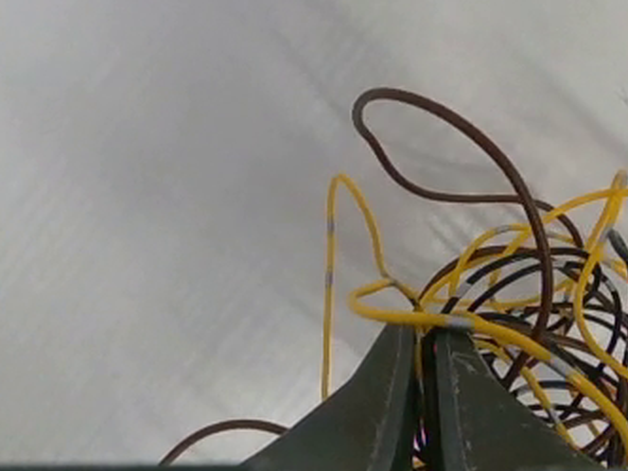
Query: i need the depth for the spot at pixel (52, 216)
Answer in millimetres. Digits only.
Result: 191
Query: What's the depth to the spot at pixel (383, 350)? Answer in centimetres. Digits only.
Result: 12.1
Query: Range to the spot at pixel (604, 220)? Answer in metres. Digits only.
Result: 0.184
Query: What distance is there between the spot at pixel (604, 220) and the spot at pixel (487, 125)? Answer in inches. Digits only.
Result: 1.5
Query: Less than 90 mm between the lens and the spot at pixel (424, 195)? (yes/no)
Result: No.
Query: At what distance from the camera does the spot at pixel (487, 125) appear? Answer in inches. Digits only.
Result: 7.3
